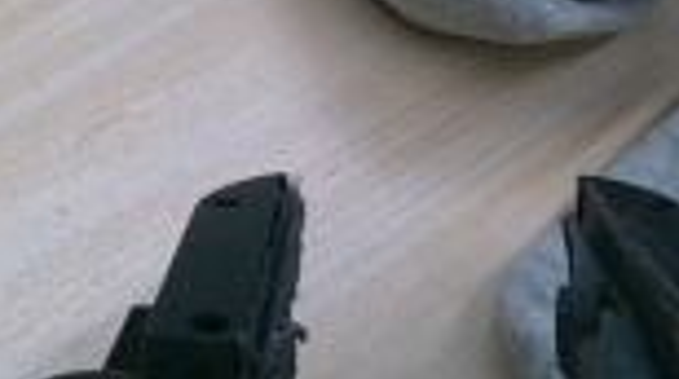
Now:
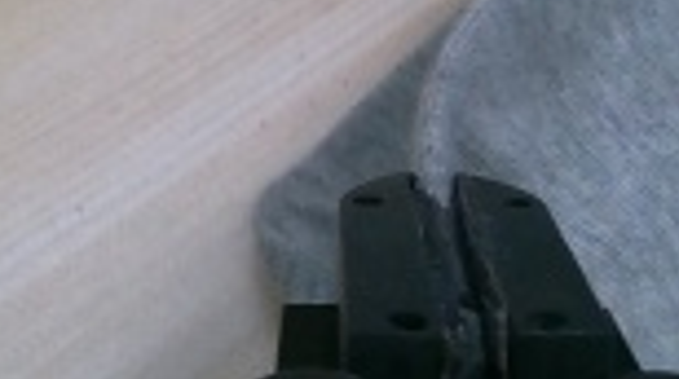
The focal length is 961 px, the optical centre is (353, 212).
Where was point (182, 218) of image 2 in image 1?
[410, 294]
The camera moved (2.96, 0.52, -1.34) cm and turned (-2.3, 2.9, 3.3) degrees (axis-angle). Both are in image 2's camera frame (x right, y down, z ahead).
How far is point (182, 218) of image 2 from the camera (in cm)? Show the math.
Match in image 1: (410, 294)
Lens distortion: small
Without the rotation = (410, 294) rotated by (2.3, -2.9, -3.3) degrees = (365, 253)
Parallax in x = 365 - 182 = 183 px
Pixels from centre = 365 - 353 = 12 px
Depth = (focal length × move right - pixels from centre × move ahead) / parallax = (961 × 2.96 - 12 × (-1.34)) / 183 = (2844.56 - (-16.08)) / 183 = 2860.64 / 183 = 15.6 cm
